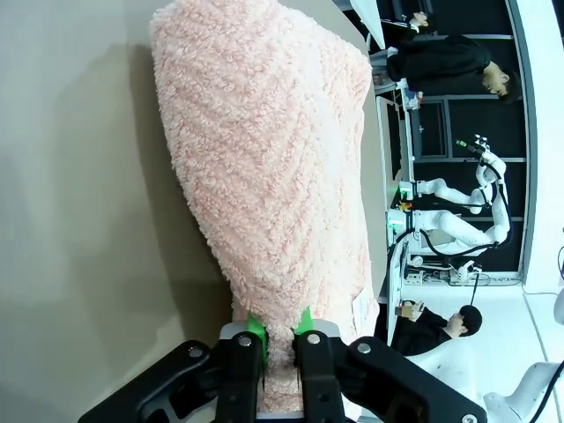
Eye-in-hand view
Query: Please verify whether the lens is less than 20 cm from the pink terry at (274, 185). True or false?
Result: True.
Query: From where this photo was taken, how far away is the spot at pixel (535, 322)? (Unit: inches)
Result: 115.9 in.
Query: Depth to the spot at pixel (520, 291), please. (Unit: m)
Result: 3.570 m.
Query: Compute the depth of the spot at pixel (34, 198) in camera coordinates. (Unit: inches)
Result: 3.2 in.
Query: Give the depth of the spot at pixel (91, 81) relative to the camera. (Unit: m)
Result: 0.099 m.
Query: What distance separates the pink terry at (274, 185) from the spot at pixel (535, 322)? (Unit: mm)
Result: 4483 mm.
